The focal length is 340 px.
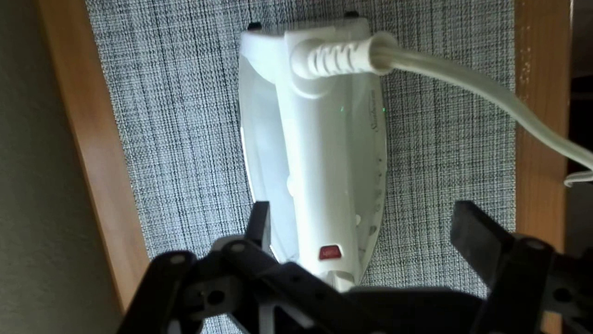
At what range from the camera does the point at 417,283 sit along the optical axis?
31.6cm

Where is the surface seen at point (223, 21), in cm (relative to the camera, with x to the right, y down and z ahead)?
(-6.0, -11.8, 27.2)

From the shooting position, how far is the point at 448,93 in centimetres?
27.9

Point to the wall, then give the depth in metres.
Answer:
[23,185], 0.308 metres

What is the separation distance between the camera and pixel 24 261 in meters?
0.314

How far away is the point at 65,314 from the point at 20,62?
237 mm

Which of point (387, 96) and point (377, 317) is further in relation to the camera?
point (387, 96)

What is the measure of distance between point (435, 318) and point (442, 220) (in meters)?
0.236

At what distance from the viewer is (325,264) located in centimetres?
17.4

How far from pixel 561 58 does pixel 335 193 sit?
0.240 meters

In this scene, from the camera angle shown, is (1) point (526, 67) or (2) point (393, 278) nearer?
(1) point (526, 67)

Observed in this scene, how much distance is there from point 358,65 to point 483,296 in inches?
11.58

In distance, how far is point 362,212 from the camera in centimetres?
24.6

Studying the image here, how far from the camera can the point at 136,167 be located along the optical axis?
293 millimetres

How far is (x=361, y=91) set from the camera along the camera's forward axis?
23.3 cm

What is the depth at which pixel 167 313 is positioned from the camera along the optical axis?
0.278ft

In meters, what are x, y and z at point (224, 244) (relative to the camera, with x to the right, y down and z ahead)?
(-0.025, 0.026, 0.116)
